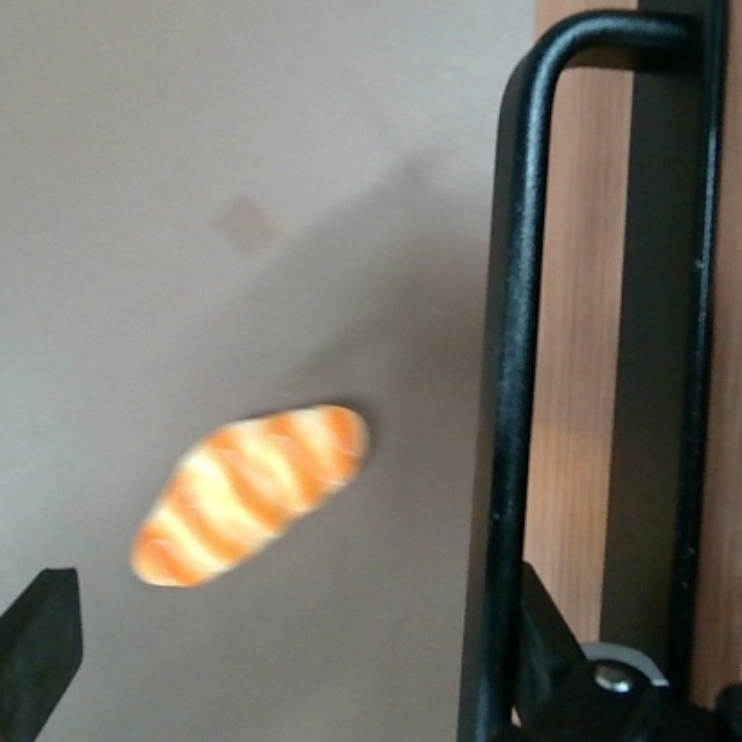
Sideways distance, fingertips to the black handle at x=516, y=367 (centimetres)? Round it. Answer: Roughly 5 centimetres right for the black handle at x=516, y=367.
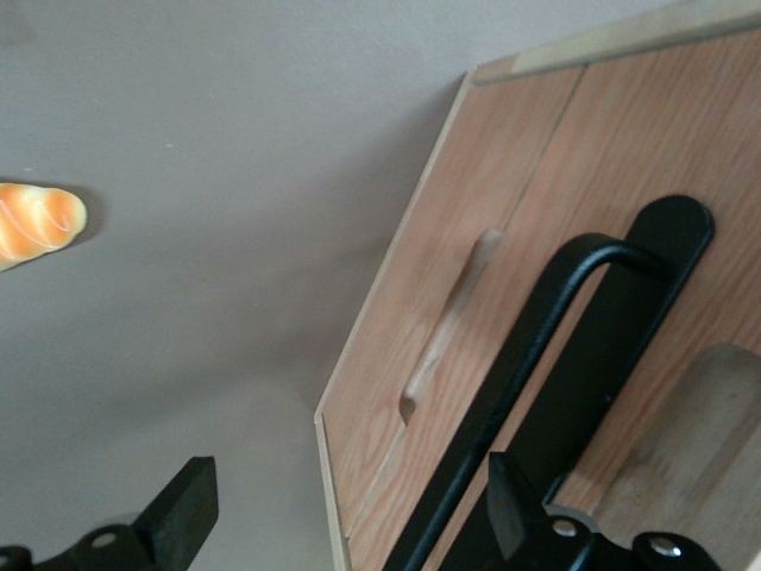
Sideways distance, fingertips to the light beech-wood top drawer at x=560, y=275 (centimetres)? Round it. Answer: Roughly 6 centimetres right for the light beech-wood top drawer at x=560, y=275.
